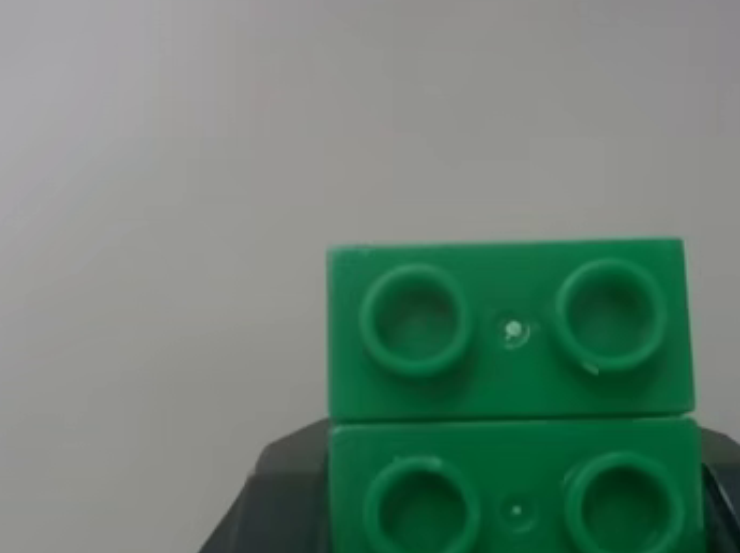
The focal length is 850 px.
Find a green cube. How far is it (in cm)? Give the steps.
Position in the image: (490, 511)
Edges: (332, 515), (701, 509)
Span in the image = √((701 − 332)² + (515 − 509)²) = 369 px
True span ≈ 3.3 cm
Distance = focal length × true span / span in the image = 850 × 3.3 / 369 = 7.6 cm
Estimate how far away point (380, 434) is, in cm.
7.8
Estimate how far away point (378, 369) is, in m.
0.08
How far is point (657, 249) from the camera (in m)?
0.08
